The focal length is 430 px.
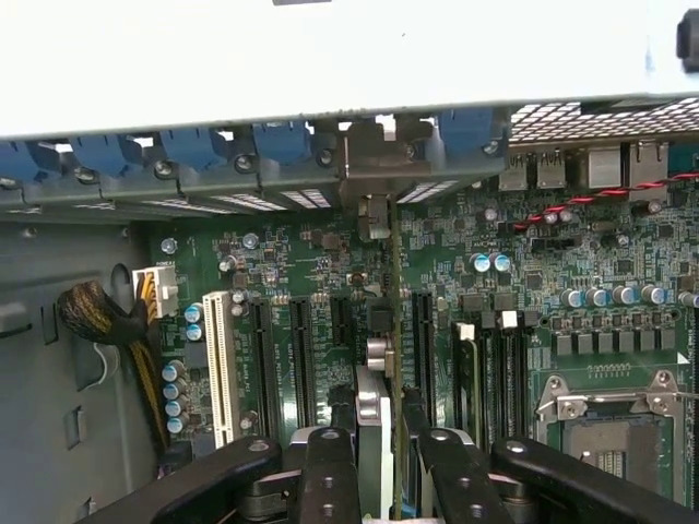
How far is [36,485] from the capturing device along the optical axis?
145 mm

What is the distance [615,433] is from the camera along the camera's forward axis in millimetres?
220

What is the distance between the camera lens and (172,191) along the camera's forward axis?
10.8 cm

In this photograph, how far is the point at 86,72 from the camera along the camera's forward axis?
0.215ft

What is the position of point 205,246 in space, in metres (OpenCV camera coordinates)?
(-0.072, -0.011, 0.217)

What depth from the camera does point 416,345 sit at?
0.217 metres

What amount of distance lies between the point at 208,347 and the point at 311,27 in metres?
0.174

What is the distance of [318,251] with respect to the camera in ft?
0.713

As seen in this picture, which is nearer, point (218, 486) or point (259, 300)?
point (218, 486)

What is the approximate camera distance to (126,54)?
65mm

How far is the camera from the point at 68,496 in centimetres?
16.0

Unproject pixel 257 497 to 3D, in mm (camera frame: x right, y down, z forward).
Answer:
(-20, 50, 93)

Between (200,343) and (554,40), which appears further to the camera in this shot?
(200,343)

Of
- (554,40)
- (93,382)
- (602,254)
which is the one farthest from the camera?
(602,254)

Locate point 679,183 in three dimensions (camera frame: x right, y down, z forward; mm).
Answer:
(166, -42, 213)

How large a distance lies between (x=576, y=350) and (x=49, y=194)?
227 mm

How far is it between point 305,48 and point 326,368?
17.8 centimetres

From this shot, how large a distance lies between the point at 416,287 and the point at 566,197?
87mm

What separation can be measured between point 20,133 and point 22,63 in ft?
0.034

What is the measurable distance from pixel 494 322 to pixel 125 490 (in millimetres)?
187

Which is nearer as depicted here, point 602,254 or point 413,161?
point 413,161

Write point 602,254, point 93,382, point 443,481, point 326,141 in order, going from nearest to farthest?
point 443,481, point 326,141, point 93,382, point 602,254

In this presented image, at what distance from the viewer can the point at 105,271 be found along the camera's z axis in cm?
19.0
